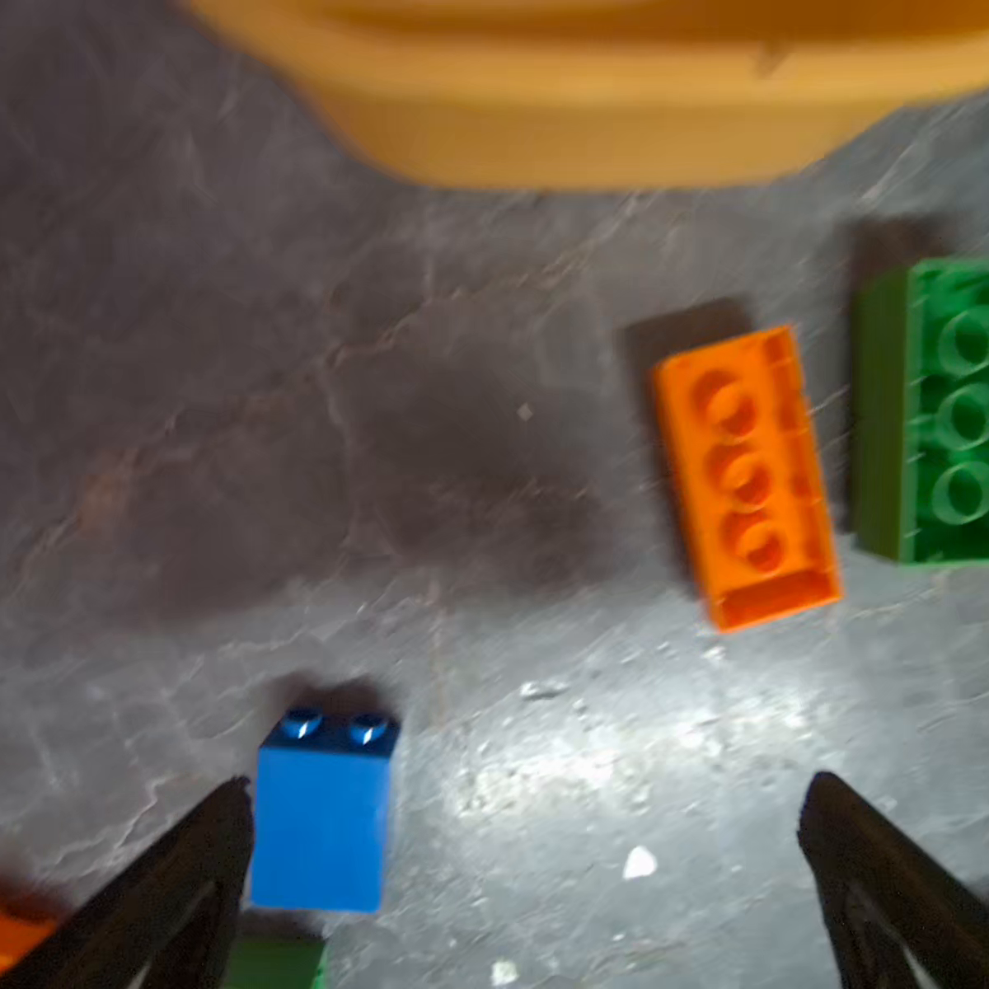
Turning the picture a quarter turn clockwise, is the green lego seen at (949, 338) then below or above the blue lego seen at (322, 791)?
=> below
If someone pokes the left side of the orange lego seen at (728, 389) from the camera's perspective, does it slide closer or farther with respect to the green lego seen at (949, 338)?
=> closer
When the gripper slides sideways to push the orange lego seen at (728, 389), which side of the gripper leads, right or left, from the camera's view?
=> right
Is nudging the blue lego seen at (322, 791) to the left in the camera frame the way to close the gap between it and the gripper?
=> no
